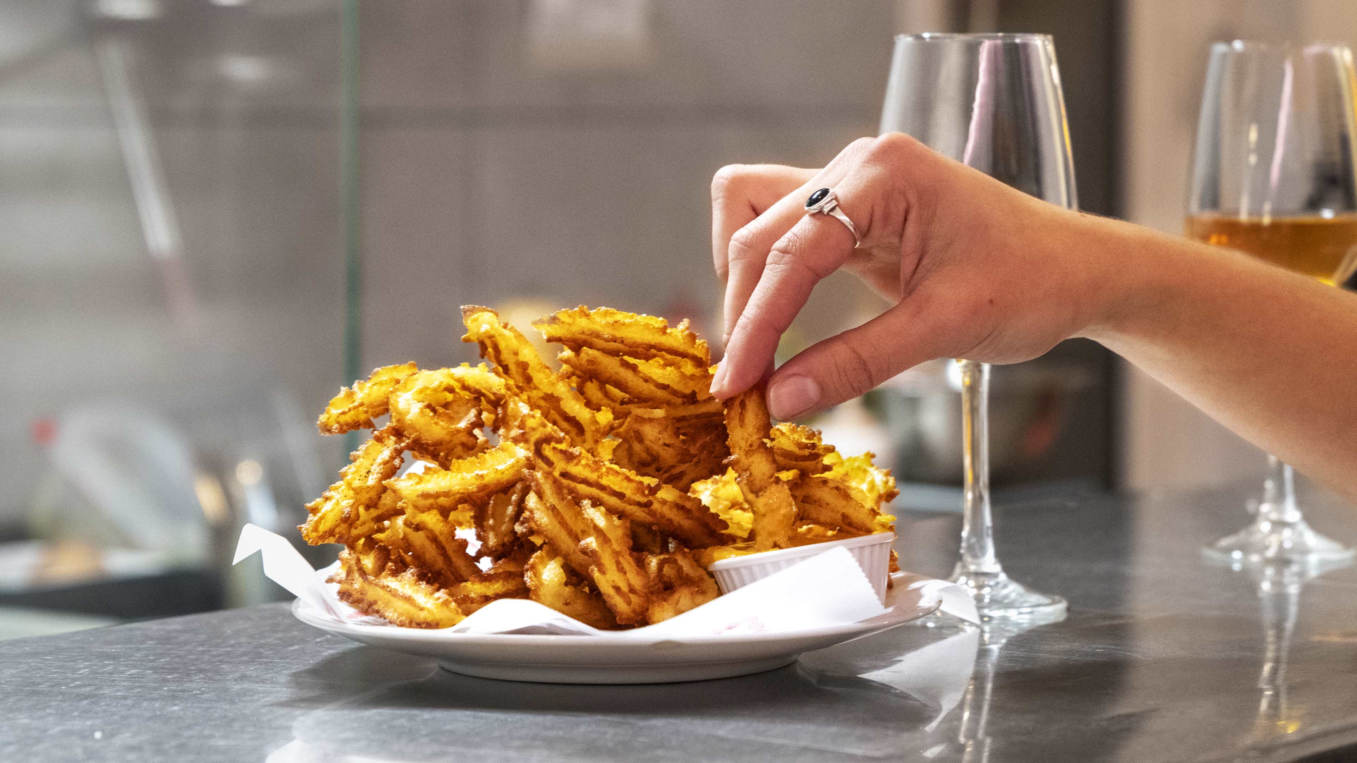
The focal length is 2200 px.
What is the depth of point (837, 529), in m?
0.744
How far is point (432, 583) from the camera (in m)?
0.720
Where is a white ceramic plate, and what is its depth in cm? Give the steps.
Pixel: (612, 649)
Edges: (297, 616), (933, 611)
Size in the image = sqrt((933 - 297)**2 + (616 - 611)**2) = 636 px
Physical size ~ 19.9 cm
Depth = focal length * physical size / size in the image = 2200 * 19.9 / 636 = 68.8 cm
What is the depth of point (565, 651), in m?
0.677
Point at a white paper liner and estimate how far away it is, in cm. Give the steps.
Pixel: (718, 616)
Edges: (235, 557), (973, 611)
Size in the image = sqrt((973 - 235)**2 + (611 - 557)**2) = 740 px
Physical size ~ 23.3 cm
Depth = focal length * physical size / size in the image = 2200 * 23.3 / 740 = 69.3 cm
